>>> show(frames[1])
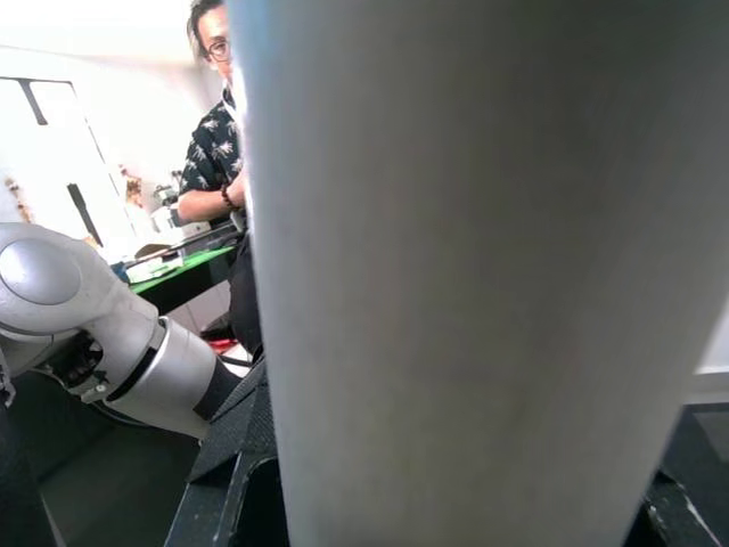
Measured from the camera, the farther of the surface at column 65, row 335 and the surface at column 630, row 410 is the surface at column 65, row 335.
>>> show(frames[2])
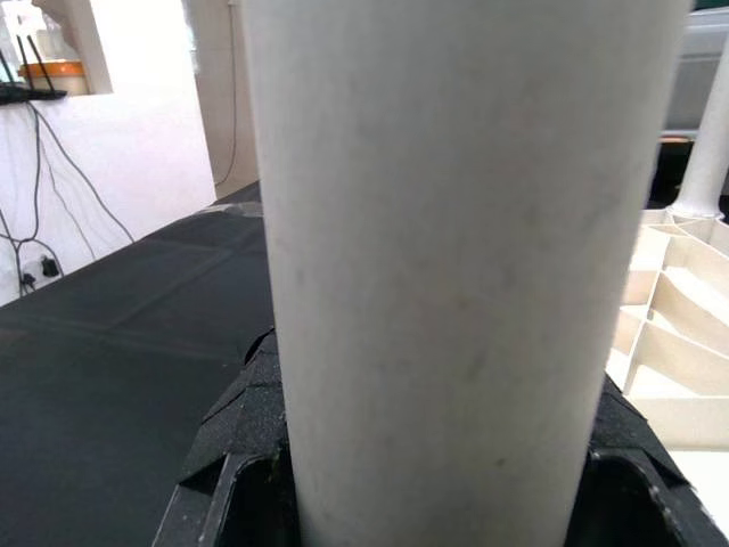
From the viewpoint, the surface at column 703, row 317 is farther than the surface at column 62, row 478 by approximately 6.2cm.
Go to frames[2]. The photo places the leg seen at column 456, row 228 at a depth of 4.4cm.
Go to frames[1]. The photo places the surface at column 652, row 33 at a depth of 3.6cm.
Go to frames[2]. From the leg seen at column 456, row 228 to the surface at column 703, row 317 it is 37.2cm.
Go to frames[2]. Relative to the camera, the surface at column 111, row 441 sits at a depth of 29.2cm.
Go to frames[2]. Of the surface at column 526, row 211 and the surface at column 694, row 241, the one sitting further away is the surface at column 694, row 241.
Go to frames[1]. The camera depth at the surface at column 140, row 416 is 27.7cm.
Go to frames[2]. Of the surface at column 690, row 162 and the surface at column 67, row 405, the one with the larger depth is the surface at column 690, row 162.
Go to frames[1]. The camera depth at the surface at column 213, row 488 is 6.2cm.
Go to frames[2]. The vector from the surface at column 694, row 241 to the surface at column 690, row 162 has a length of 11.5cm.
